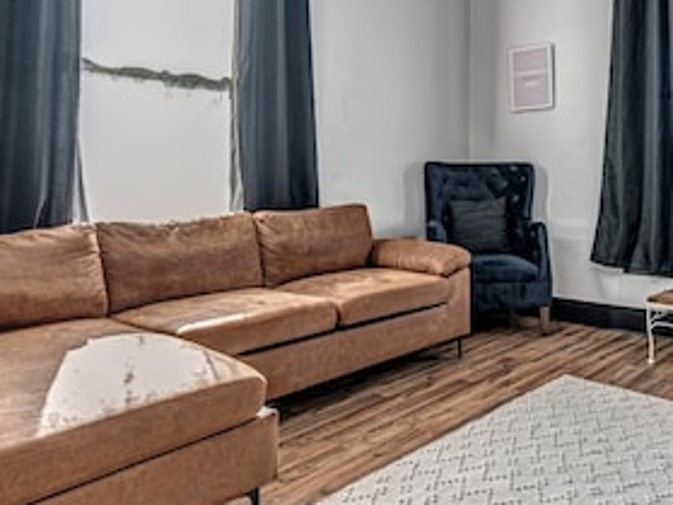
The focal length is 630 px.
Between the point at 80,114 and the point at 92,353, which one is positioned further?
the point at 80,114

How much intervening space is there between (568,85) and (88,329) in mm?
3243

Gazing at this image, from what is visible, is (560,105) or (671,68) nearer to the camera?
(671,68)

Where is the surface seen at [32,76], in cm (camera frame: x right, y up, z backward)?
(-115, 72, -272)

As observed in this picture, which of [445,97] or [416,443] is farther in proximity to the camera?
[445,97]

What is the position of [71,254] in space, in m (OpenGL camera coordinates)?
(-0.98, 0.02, -2.75)

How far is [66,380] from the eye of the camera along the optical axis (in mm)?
1994

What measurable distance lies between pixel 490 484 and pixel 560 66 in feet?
9.92

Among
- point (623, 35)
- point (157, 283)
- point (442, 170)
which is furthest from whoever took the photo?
point (442, 170)

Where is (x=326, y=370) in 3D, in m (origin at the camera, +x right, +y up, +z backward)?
(0.00, -0.49, -2.94)

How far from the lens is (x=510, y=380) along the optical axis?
3.18m

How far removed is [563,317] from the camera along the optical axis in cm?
434

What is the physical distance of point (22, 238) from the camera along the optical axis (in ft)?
8.79

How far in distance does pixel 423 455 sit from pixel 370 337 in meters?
0.74

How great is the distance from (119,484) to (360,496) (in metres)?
0.75

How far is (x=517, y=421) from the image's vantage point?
2.68 m

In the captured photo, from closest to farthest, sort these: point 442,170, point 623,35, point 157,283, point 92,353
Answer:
point 92,353, point 157,283, point 623,35, point 442,170

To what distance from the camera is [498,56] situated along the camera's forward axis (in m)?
4.53

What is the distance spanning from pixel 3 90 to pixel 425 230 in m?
2.60

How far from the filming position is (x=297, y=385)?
2847mm

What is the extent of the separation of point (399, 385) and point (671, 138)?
218 centimetres

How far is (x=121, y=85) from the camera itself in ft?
10.2

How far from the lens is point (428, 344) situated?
11.0 feet
